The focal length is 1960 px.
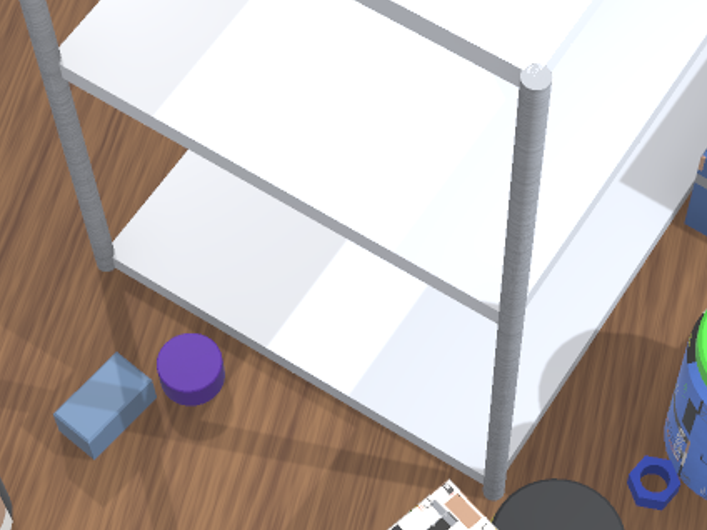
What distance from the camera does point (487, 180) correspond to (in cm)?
96.1

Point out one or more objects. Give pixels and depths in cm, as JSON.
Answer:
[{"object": "nut", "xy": [661, 470], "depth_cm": 111.2}, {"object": "cylinder", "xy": [190, 369], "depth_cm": 113.6}]

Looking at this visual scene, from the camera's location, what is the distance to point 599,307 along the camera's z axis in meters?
1.16

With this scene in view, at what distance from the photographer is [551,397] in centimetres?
113.1

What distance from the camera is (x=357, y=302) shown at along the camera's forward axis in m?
1.16

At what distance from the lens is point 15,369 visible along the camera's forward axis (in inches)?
45.72

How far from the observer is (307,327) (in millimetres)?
1155

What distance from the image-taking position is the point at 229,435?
113.8 cm

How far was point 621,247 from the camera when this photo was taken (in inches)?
46.25
